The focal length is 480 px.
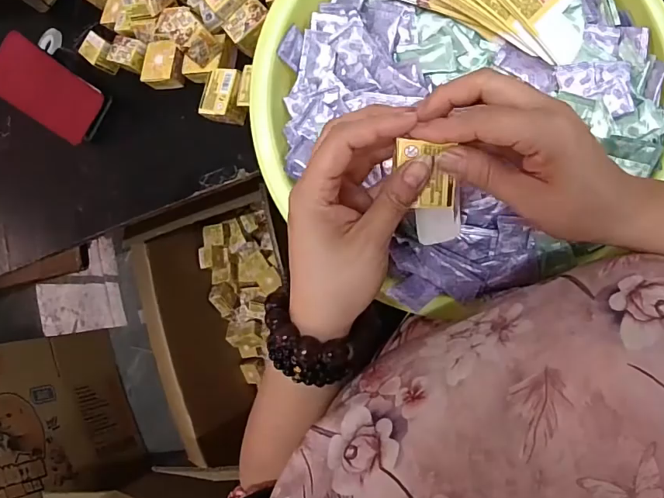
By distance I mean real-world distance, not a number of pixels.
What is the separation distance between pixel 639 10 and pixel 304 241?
12.68 inches

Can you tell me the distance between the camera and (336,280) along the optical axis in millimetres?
267

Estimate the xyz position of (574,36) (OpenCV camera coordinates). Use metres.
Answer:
(0.196, -0.174, 0.326)

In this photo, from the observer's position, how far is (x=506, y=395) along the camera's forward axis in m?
0.215

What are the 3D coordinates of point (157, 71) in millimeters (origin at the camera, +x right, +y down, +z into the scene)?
(-214, -197, 508)

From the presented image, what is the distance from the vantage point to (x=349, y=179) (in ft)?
1.002

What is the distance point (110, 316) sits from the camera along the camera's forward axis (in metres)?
1.372

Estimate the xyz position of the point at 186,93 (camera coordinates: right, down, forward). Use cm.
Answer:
(-17.8, -17.5, 52.5)

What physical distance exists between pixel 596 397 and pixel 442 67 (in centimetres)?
28.5

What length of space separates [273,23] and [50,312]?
1.503 m

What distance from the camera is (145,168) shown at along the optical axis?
0.547m

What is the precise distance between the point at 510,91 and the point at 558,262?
16.6cm

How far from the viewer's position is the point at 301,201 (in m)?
0.264

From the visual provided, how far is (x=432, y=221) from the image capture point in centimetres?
33.8

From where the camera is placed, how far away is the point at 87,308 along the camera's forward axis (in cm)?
138.1

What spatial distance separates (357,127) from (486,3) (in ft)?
0.587

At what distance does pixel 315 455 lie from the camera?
25.8 centimetres

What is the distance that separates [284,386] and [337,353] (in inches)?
2.68
